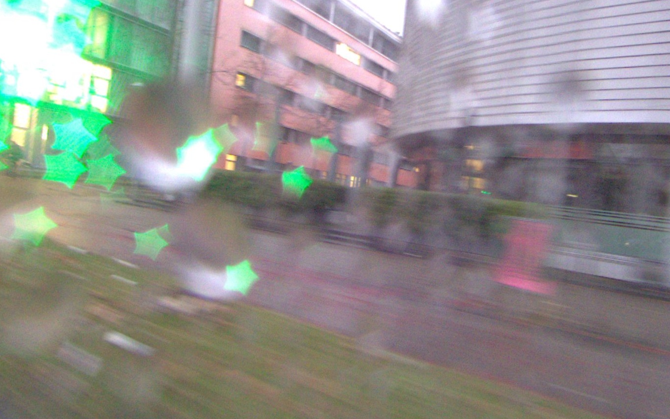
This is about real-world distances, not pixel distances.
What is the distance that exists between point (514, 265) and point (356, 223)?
1041 centimetres

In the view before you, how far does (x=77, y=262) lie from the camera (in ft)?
21.2

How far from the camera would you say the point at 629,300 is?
8292 millimetres

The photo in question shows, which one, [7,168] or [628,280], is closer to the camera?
[7,168]

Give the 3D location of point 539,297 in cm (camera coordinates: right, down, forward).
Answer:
(252, 104, 577)

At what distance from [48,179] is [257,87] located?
2145cm

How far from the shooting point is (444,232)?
37.9ft

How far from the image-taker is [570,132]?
1343cm

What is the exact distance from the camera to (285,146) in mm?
48426

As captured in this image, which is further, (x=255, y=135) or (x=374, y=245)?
(x=255, y=135)

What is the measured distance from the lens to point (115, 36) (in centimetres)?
539

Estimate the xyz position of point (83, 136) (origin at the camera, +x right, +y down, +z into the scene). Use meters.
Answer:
(-16.42, -4.59, 33.04)

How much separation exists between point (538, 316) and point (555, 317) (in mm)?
418

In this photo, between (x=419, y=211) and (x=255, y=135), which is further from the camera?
(x=255, y=135)

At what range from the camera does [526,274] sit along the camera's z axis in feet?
19.7

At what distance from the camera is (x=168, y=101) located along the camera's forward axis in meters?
37.9

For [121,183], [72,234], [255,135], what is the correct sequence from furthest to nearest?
[255,135] > [121,183] > [72,234]

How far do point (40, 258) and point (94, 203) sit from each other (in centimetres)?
1164

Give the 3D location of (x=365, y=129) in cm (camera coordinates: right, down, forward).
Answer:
(104, -260, 1628)

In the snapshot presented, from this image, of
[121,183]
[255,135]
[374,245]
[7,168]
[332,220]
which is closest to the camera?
[7,168]

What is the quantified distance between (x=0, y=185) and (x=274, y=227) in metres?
9.55

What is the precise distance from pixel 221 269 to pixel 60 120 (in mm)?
29619

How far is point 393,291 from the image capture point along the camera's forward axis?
7047mm
